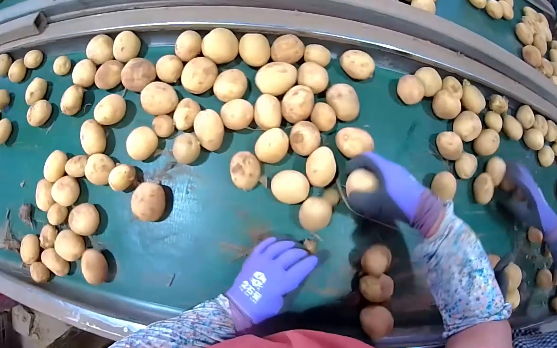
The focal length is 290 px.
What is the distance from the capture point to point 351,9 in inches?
16.90

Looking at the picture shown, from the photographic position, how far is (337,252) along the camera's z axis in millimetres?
450

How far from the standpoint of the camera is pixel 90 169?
1.307 feet

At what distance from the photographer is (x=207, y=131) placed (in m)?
0.417

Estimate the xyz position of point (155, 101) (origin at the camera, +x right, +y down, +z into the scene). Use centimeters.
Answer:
(-19.4, -11.9, 42.4)

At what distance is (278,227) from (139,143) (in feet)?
0.848

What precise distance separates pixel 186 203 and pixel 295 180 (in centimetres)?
18.0

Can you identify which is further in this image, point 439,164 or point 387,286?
point 439,164

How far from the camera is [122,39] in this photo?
1.398ft

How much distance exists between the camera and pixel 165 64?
438mm

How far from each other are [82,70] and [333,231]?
52.9cm

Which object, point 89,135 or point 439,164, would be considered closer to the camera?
point 89,135

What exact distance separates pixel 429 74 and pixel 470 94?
4.33 inches

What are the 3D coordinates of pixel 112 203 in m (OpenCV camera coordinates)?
(-0.285, 0.049, 0.440)

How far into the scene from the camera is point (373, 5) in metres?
0.416

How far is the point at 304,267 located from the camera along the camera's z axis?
0.371 m

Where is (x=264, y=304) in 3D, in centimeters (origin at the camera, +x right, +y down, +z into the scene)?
(-1.5, 17.2, 35.6)

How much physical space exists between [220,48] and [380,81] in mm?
290

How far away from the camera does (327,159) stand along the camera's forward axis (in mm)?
418

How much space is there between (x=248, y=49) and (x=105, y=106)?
0.839ft
